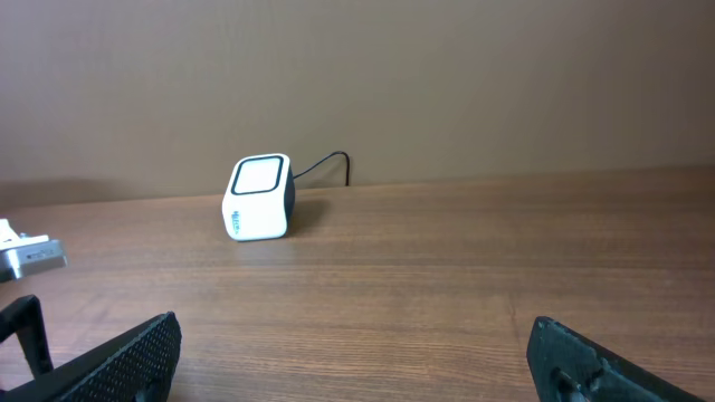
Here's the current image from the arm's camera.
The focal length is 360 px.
| TCP to the white barcode scanner near (259,199) along tool axis | 37.8 cm. |
| required lateral move for the white barcode scanner near (259,199) | Left. |
